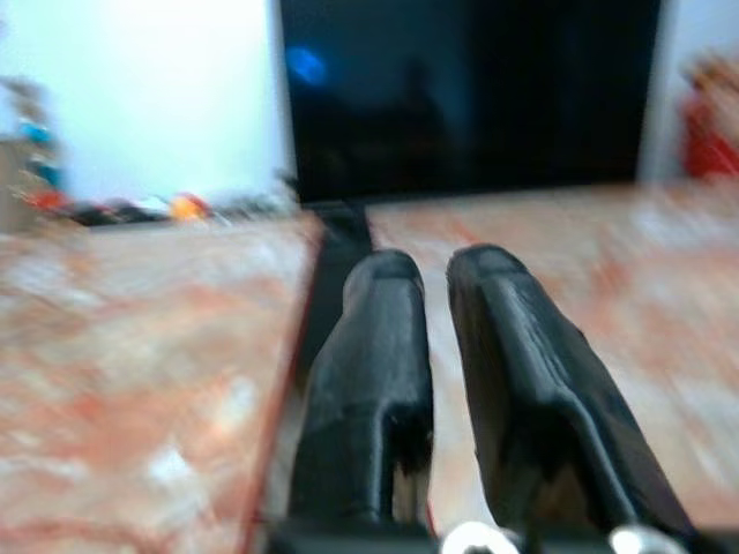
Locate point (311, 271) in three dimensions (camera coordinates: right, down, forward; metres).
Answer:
(-0.081, -0.004, 0.663)

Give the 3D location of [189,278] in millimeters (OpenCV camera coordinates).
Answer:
(-251, 6, 651)

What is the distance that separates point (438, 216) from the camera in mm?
899

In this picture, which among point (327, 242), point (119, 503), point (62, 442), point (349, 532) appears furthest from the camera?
point (327, 242)

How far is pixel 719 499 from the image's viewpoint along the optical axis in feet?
0.864

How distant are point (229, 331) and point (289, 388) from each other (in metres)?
0.130

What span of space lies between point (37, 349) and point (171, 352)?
14.8 centimetres

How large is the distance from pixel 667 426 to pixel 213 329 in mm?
421

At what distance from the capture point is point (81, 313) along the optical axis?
0.554 metres

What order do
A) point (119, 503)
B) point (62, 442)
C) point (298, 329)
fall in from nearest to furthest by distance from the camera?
point (119, 503) → point (62, 442) → point (298, 329)

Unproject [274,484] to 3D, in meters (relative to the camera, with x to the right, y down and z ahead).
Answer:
(-0.062, 0.140, 0.307)

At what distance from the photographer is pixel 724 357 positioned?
397mm

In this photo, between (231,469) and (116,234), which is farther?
(116,234)

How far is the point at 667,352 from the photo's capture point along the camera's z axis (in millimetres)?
407

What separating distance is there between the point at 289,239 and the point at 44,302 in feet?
1.233

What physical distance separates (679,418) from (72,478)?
0.421m

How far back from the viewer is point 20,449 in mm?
334

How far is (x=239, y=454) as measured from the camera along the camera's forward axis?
32.0 cm

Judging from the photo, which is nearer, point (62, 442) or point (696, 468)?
point (696, 468)

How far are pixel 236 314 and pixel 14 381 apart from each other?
0.694ft

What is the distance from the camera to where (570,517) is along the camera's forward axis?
0.068 metres

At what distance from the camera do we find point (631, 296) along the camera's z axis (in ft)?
1.707

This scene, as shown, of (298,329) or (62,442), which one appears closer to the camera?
(62,442)
